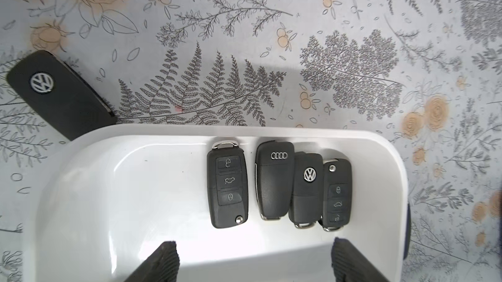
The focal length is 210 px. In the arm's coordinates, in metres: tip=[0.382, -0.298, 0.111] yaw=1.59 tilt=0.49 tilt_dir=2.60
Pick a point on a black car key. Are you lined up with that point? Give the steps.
Black car key: at (226, 163)
Spot straight below the gripper: (224, 190)
Offset right in the image ≈ 0.002 m
Offset up in the image ≈ 0.020 m
Image right, in the arm's axes = (cos(yaw), sin(yaw)) = (cos(1.59), sin(1.59)) = (-0.019, 1.000)
Image up, in the arm's axes = (-sin(yaw), cos(yaw)) = (-1.000, -0.019)
Move = offset right * image right + offset up * image up = 0.002 * (-0.019, 1.000) + 0.020 * (-1.000, -0.019) = (-0.020, 0.002) m
New position = tip + move = (0.382, -0.298) + (-0.020, 0.002) = (0.362, -0.296) m
Length of the move = sqrt((-0.020)^2 + 0.002^2) = 0.02010 m
Lined up (within 0.02 m)? 0.02010 >= 0.02, so no
